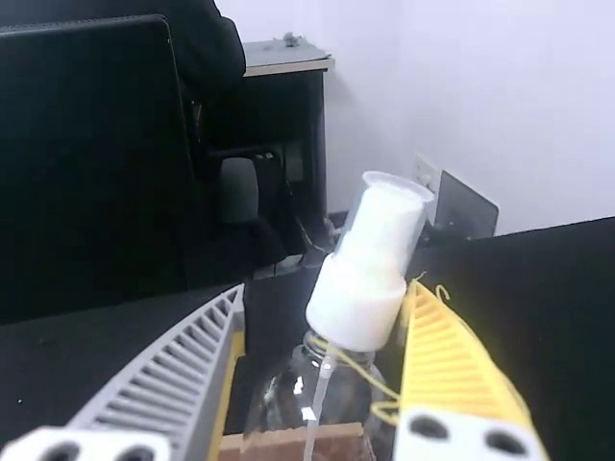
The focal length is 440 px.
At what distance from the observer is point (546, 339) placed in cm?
27.9

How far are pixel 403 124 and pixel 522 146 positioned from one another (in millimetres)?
488

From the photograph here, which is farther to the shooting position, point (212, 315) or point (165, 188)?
point (165, 188)

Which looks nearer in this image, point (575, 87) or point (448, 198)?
point (575, 87)

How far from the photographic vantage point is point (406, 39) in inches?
46.28

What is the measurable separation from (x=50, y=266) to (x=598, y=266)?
0.52 metres

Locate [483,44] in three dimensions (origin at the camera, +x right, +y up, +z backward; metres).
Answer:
(0.374, 0.359, -0.876)

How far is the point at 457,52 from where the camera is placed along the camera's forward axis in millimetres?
964

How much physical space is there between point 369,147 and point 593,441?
1.26 meters

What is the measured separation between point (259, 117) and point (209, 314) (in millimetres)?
1108

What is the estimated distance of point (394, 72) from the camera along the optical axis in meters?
1.31

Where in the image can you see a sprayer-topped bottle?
(375,230)

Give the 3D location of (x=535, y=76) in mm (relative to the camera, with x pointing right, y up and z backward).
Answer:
(414, 256, -759)

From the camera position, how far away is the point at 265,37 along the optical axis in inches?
51.66

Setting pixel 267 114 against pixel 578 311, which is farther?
pixel 267 114

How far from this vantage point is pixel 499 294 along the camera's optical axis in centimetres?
32.1

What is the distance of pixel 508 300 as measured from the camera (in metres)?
0.32

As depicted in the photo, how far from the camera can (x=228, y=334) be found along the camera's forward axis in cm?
10.6
